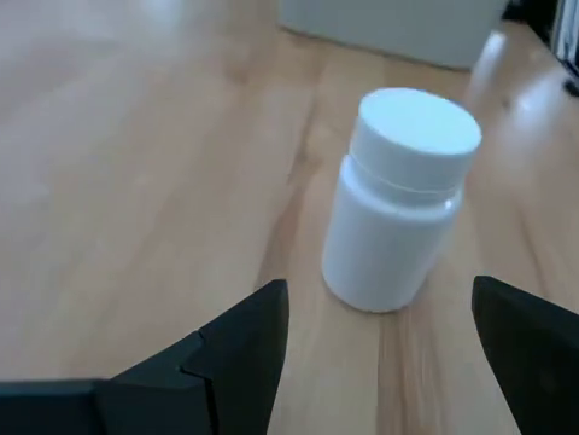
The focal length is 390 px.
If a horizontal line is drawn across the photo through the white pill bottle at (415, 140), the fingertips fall below it.
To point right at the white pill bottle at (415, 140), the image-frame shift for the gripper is up.
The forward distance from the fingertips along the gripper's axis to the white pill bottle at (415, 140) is 0.008m.
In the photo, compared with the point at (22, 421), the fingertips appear higher.
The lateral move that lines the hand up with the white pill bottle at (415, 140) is 0.009m right.
